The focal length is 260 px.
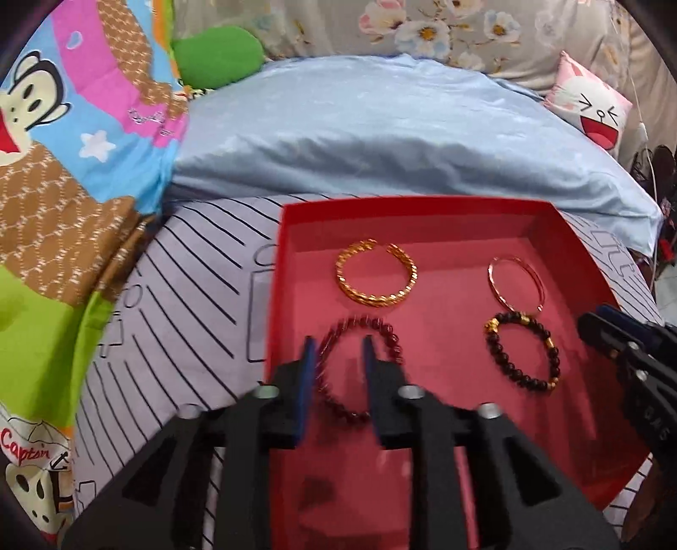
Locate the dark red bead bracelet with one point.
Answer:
[381,339]

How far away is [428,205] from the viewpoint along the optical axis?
7.26 inches

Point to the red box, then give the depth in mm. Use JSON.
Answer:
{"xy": [423, 220], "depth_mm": 194}

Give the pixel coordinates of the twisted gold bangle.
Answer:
(376, 275)

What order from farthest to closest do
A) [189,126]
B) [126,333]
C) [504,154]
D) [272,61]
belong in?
[272,61], [189,126], [504,154], [126,333]

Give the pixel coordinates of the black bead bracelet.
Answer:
[525, 351]

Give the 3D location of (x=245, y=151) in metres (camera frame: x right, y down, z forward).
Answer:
(-0.115, -0.153, 0.282)

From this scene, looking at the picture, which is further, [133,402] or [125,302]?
[125,302]

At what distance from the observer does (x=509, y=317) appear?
6.27 inches

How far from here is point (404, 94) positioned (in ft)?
1.37

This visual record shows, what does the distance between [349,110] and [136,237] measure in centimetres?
34.5

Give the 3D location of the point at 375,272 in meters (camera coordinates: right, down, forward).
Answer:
(0.027, -0.002, 0.193)

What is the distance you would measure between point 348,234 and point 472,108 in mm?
450

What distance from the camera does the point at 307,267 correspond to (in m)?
0.20

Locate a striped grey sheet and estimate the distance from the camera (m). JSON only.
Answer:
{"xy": [181, 304], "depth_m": 0.185}

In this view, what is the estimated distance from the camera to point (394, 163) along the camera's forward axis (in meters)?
0.29

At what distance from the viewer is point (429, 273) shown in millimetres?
192

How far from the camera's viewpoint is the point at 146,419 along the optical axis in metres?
0.12

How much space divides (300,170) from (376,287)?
195 mm

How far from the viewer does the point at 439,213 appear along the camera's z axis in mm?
190

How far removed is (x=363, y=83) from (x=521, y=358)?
1.979 feet

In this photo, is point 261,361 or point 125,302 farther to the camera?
point 125,302

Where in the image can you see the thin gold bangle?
[516, 283]
